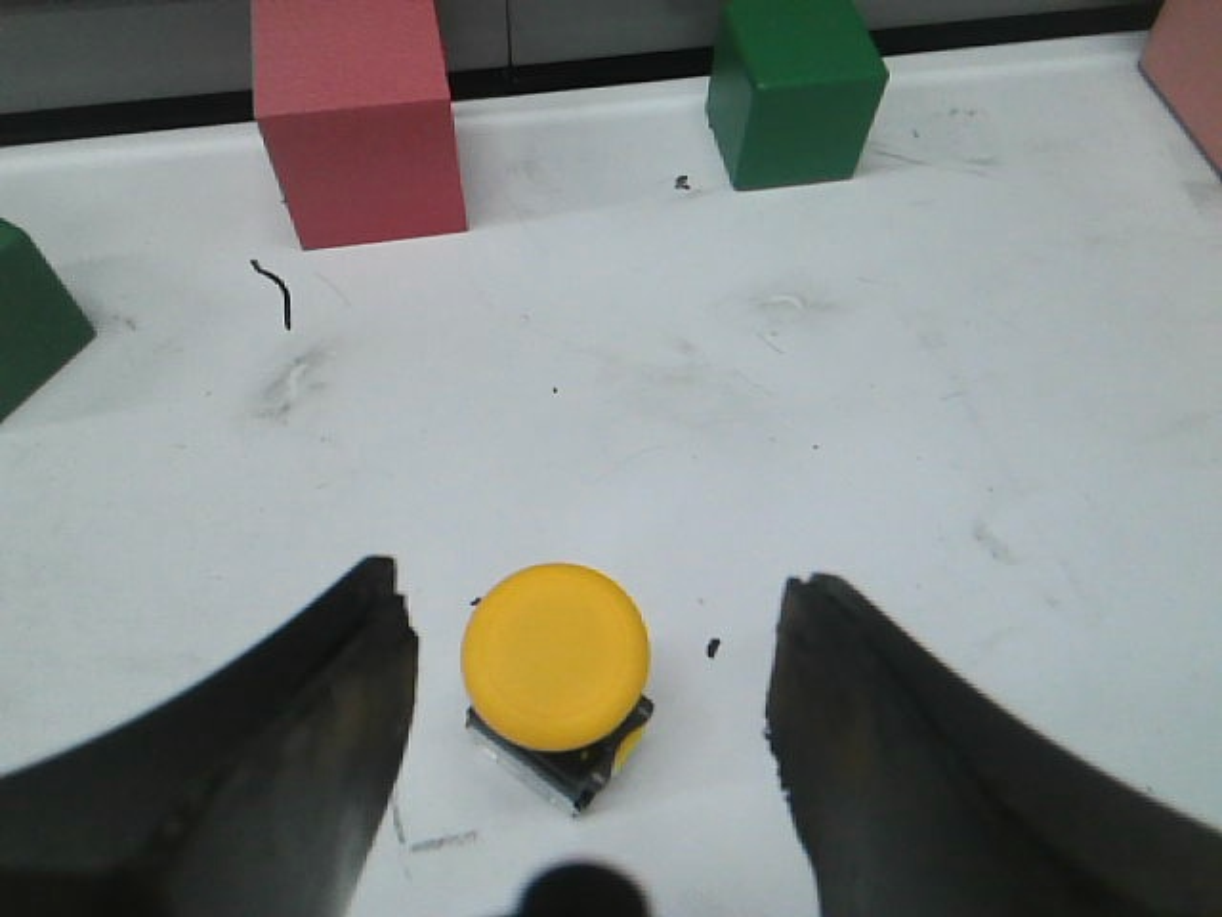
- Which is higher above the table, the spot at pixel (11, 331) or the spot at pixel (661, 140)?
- the spot at pixel (11, 331)
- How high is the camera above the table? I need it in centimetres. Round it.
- 26 cm
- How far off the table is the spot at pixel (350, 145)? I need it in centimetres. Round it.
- 5 cm
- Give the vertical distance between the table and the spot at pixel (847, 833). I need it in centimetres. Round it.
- 16 cm
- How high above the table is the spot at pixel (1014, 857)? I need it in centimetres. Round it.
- 19 cm
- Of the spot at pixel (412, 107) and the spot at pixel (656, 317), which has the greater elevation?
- the spot at pixel (412, 107)
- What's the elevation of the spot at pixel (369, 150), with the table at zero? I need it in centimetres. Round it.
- 4 cm
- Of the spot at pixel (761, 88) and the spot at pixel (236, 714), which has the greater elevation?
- the spot at pixel (236, 714)
